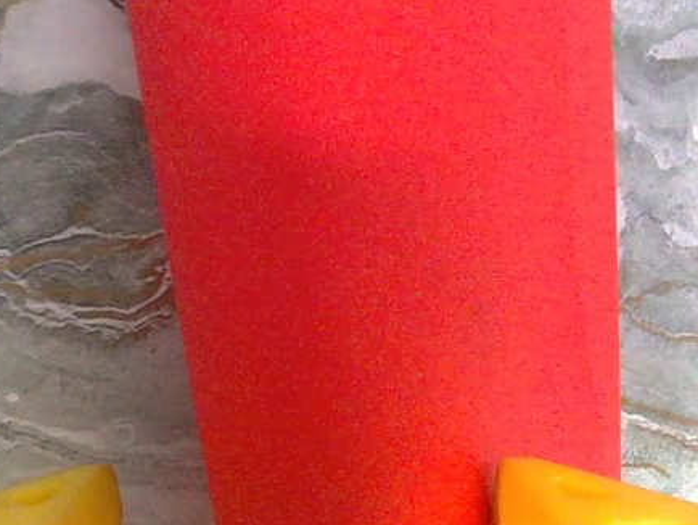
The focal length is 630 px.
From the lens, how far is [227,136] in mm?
80

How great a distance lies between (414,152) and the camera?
88 mm

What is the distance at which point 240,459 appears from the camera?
3.54 inches

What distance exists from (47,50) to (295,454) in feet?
0.222

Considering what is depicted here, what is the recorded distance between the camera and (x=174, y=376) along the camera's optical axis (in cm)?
9.7

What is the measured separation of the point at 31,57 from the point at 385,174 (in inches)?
2.05

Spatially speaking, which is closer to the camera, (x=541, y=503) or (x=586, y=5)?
(x=541, y=503)

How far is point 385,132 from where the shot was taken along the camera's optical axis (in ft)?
0.282

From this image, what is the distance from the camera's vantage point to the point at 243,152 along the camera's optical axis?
8.1cm

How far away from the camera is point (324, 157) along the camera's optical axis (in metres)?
0.083

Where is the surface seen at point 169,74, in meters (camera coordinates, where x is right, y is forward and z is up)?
(-0.023, 0.078, 0.024)

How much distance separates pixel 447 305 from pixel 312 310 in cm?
2.1

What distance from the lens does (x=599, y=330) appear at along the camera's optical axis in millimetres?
115

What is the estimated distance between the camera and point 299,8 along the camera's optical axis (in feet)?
0.262

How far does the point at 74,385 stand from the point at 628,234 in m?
0.109

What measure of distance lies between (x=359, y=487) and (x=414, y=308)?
0.029m

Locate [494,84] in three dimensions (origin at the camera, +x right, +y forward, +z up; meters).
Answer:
(0.021, 0.092, 0.025)

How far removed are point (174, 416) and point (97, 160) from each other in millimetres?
41

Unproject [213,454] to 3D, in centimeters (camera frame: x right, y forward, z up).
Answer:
(-2.0, 9.0, -2.8)
